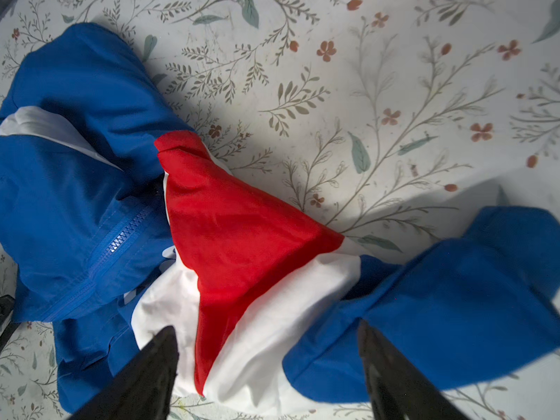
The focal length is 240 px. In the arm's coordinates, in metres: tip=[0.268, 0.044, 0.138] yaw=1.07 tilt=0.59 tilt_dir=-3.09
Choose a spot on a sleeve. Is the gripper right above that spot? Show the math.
Sleeve: at (258, 247)
Where the gripper would land: (309, 288)
Offset right in the picture ≈ -0.043 m
Offset up in the picture ≈ 0.023 m
Picture right, in the arm's axes = (cos(yaw), sin(yaw)) = (cos(1.07), sin(1.07)) = (0.480, 0.877)
Picture up, in the arm's axes = (-sin(yaw), cos(yaw)) = (-0.877, 0.480)
Move = offset right × picture right + offset up × picture up = -0.043 × (0.480, 0.877) + 0.023 × (-0.877, 0.480) = (-0.041, -0.027) m
New position = tip + move = (0.268, 0.044) + (-0.041, -0.027) = (0.227, 0.017) m
Distance to move = √((-0.041)² + (-0.027)²) = 0.049 m
Lined up (within 0.02 m)? 0.049 ≥ 0.02, so no
